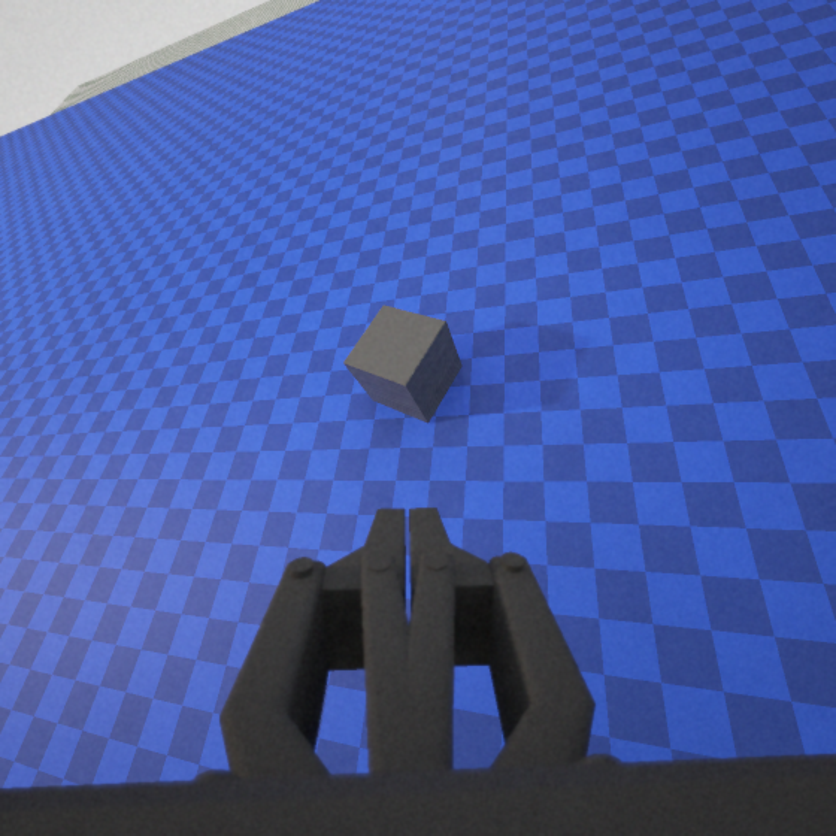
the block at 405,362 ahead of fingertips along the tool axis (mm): 97
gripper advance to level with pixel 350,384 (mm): 151
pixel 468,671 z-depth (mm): 158
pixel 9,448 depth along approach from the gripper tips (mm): 222
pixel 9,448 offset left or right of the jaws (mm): 324 to the left
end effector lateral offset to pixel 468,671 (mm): 24 to the right
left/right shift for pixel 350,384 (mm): 34 to the left
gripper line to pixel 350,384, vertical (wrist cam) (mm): 10 up
